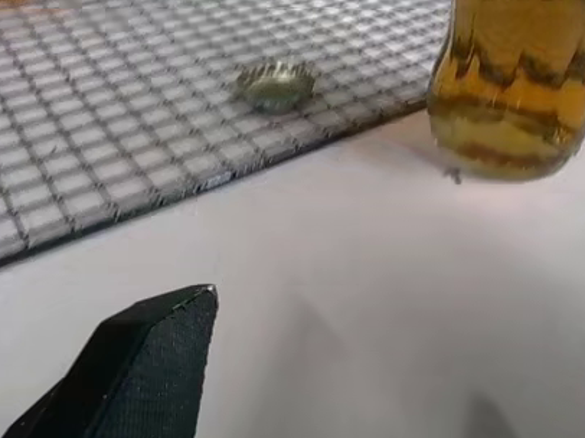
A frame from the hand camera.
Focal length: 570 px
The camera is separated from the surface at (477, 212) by 16.2 centimetres.
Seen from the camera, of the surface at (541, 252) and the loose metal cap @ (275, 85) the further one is the loose metal cap @ (275, 85).
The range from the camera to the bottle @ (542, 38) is 15.7 centimetres.
